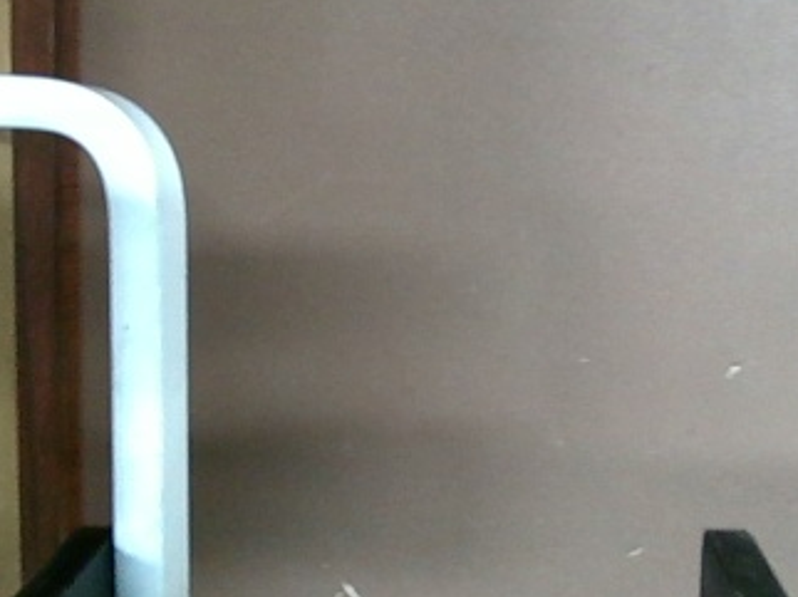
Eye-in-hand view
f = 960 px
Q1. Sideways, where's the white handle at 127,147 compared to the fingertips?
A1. 4.0 centimetres to the left

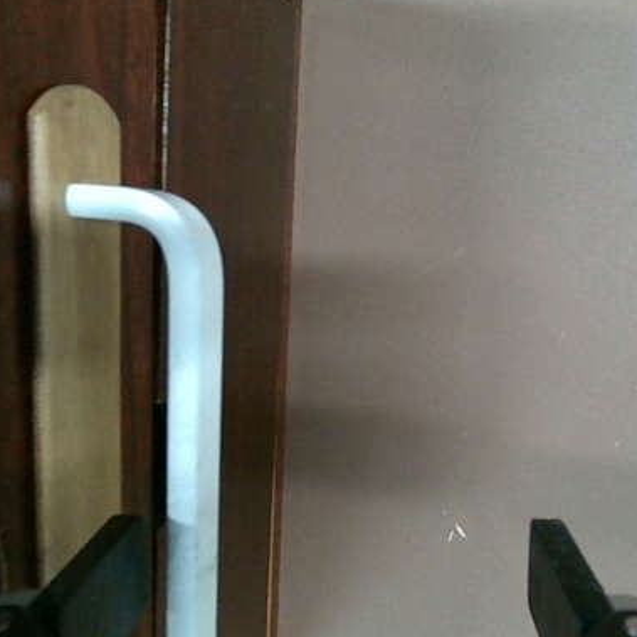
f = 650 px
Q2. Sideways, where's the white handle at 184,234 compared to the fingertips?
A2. 3.1 centimetres to the left

